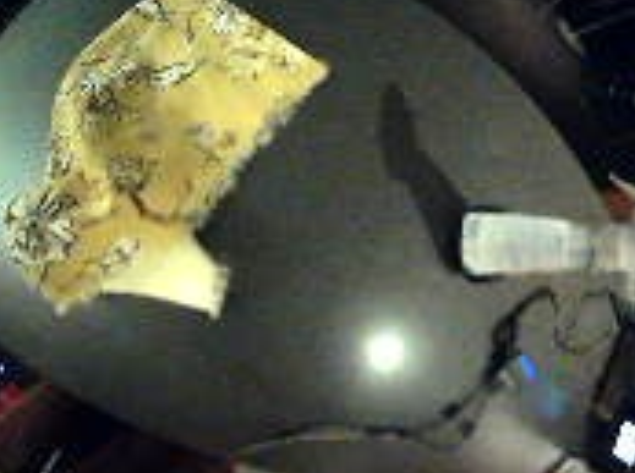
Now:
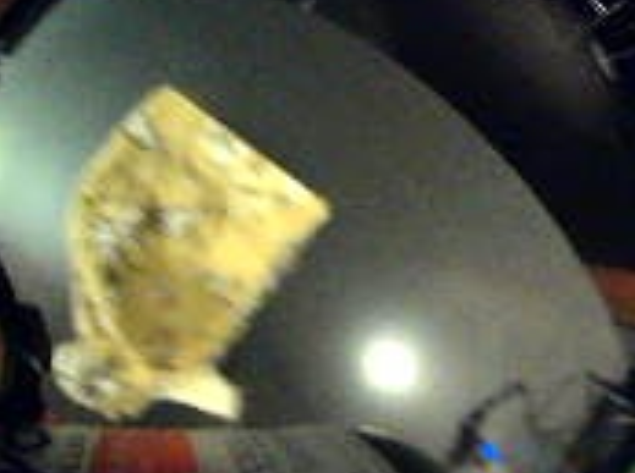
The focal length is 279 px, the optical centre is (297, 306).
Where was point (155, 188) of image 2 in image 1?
[154, 51]
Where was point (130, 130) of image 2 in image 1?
[138, 7]
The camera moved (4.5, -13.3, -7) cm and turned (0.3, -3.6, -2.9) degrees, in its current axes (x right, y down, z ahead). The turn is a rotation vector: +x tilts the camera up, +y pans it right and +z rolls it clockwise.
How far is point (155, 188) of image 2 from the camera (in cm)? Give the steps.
In image 1: (154, 51)
Lens distortion: too large to triangulate
Depth ≈ 26.5 cm
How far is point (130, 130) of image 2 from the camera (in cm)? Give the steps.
In image 1: (138, 7)
Lens distortion: too large to triangulate
Depth ≈ 24.8 cm
